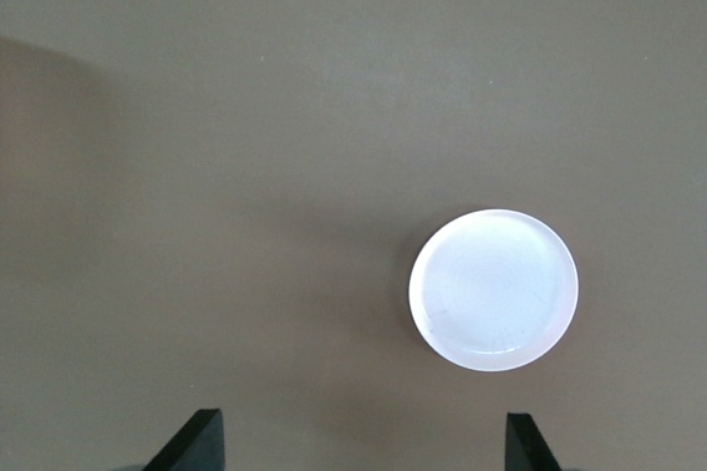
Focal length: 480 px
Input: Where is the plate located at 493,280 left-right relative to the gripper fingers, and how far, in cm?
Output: Right 11.8 cm
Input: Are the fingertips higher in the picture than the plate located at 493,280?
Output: No
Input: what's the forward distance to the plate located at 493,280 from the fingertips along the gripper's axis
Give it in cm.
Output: 37.7 cm
